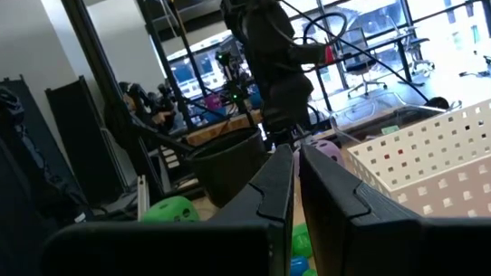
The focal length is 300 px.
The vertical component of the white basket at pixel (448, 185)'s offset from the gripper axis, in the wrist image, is 10.5cm down.
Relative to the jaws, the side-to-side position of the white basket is 15.3cm right.
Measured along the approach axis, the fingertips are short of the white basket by 13.8cm.
